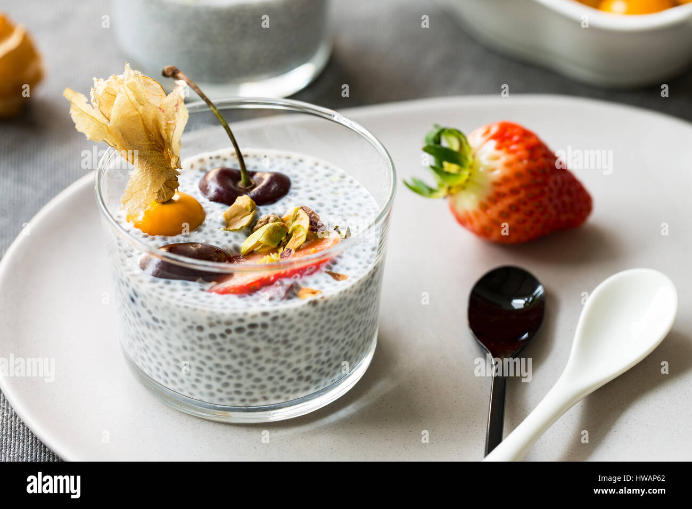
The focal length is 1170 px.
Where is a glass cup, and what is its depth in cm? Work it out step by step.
Location: (270, 322)
Edges: (200, 414), (322, 109)
Apparent size = sqrt((322 - 200)^2 + (414 - 109)^2) = 328 px
True size ≈ 8.2 cm
Depth = focal length * true size / apparent size = 1170 * 8.2 / 328 = 29.2 cm
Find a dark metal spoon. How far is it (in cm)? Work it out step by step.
Location: (504, 328)
Edges: (486, 454), (510, 266)
Apparent size = sqrt((510 - 486)^2 + (454 - 266)^2) = 190 px
True size ≈ 5.3 cm
Depth = focal length * true size / apparent size = 1170 * 5.3 / 190 = 32.6 cm
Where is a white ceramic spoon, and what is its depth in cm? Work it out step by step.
Location: (602, 347)
Edges: (504, 460), (664, 276)
Apparent size = sqrt((664 - 504)^2 + (460 - 276)^2) = 244 px
True size ≈ 6.6 cm
Depth = focal length * true size / apparent size = 1170 * 6.6 / 244 = 31.6 cm
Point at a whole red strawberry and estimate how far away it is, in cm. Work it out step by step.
Location: (504, 183)
Edges: (423, 149), (588, 214)
Apparent size = sqrt((588 - 423)^2 + (214 - 149)^2) = 177 px
True size ≈ 5.3 cm
Depth = focal length * true size / apparent size = 1170 * 5.3 / 177 = 35.0 cm
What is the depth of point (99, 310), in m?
0.332
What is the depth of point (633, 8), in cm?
44.5
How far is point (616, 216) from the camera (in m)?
0.372
